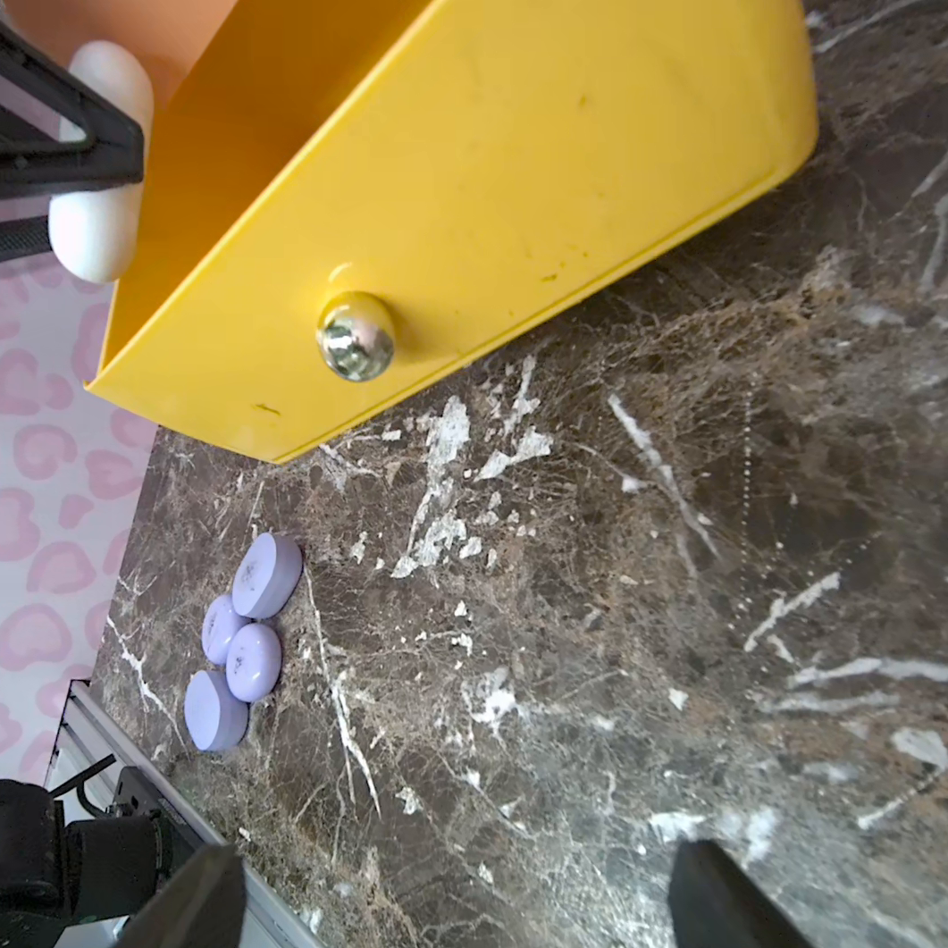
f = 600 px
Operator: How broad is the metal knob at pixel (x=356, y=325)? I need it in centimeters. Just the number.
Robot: 2
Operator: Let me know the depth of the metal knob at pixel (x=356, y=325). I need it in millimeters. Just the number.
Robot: 166
